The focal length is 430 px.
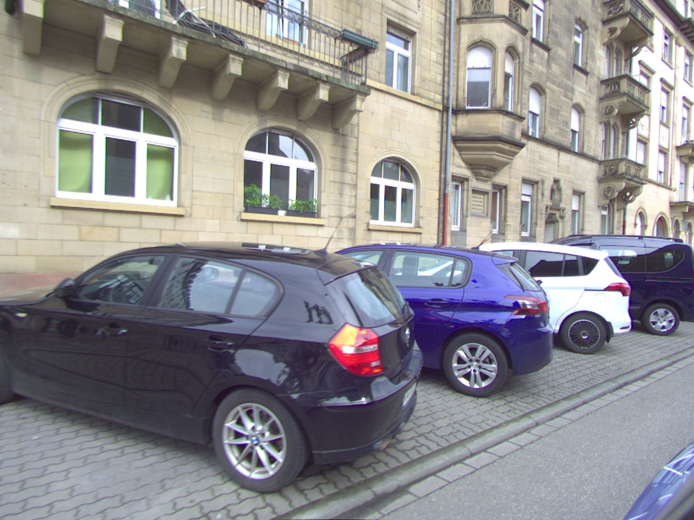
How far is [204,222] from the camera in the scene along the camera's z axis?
8385 mm

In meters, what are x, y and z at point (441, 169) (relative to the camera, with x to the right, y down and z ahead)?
(2.94, -2.73, 13.51)

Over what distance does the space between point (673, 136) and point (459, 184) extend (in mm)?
21216

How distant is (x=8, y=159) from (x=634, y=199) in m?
26.7

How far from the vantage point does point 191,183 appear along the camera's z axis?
26.9 feet

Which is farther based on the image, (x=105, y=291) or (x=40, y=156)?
(x=40, y=156)

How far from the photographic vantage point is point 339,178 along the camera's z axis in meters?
10.5

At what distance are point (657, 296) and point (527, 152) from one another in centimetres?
941

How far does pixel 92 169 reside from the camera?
7.30 meters

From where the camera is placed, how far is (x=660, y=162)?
25975 mm

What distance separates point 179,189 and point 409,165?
7.08 m

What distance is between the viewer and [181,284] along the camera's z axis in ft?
10.8

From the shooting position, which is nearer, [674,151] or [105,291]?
[105,291]

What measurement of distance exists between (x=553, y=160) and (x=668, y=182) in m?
13.9

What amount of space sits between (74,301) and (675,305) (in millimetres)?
9733

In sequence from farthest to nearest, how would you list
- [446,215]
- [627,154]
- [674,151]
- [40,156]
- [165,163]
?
[674,151] > [627,154] > [446,215] > [165,163] > [40,156]

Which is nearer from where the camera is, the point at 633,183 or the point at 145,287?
the point at 145,287

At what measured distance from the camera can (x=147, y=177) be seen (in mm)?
8145

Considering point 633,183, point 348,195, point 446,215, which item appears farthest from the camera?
point 633,183

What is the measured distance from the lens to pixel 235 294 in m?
2.76

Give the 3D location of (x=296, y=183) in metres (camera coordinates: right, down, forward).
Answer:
(-1.45, -2.10, 12.17)

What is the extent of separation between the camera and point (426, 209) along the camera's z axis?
13.1 meters

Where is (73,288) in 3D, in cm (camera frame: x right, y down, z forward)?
(-200, 20, 306)
